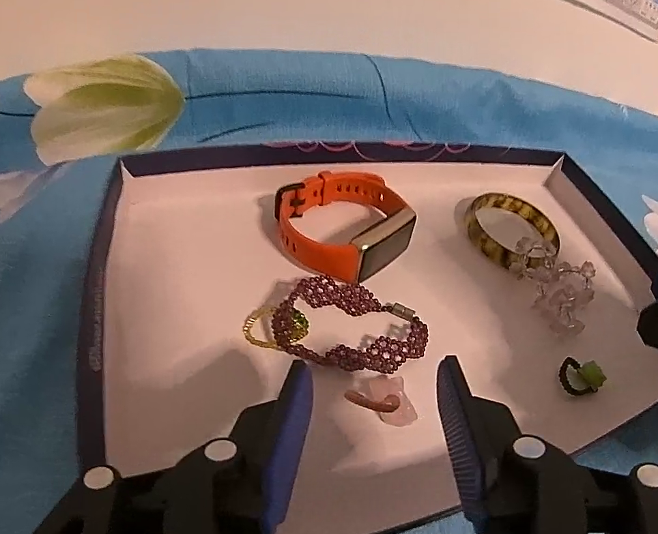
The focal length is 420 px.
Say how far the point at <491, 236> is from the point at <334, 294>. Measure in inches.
4.2

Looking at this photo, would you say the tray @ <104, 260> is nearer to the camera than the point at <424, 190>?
yes

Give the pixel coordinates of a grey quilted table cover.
no grey quilted table cover in this image

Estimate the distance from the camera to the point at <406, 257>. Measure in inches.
8.3

